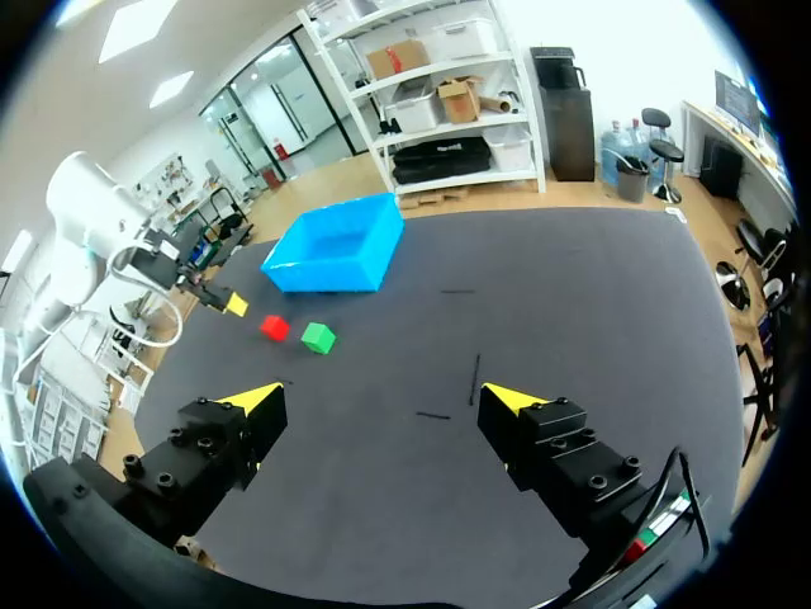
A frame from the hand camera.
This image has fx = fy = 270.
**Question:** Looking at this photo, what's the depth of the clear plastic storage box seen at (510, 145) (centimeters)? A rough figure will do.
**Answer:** About 137 cm

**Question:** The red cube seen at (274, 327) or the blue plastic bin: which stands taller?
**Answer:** The blue plastic bin

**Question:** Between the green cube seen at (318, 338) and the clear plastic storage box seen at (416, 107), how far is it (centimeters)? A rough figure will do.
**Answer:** About 154 cm

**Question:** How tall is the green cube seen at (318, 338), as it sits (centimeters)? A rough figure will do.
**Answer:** About 3 cm

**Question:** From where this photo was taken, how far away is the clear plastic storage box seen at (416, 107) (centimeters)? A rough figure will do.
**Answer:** About 131 cm

